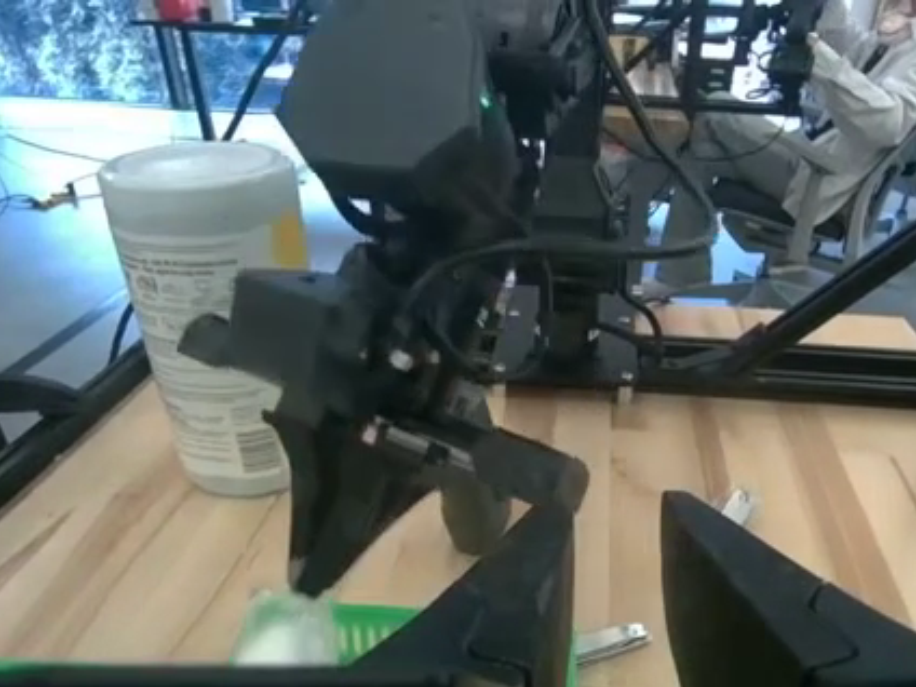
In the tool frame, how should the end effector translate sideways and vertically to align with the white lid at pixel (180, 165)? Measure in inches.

9.1 inches to the left and 1.7 inches up

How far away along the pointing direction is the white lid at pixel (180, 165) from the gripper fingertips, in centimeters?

about 32.3 centimeters

